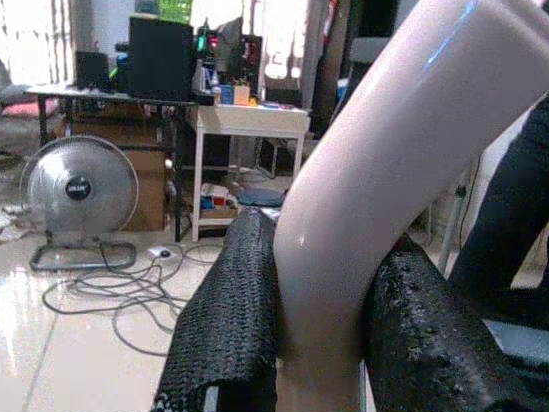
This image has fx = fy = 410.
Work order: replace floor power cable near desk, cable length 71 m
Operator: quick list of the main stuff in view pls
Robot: curved pale plastic piece, black gripper fingers, floor fan, cable, desks, monitor
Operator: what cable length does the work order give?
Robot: 71 m
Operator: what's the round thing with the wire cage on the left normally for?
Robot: It blows air around to cool a room.
Operator: Let me know the depth of the spot at (332,160). In centimeters, please. A rough figure will do.
Robot: roughly 7 centimeters
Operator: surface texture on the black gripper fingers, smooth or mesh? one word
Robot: mesh
Operator: I want to know how far the dustpan handle near (398,151) is from the spot at (11,389). In centimeters, please. A rough figure will do.
Robot: roughly 122 centimeters
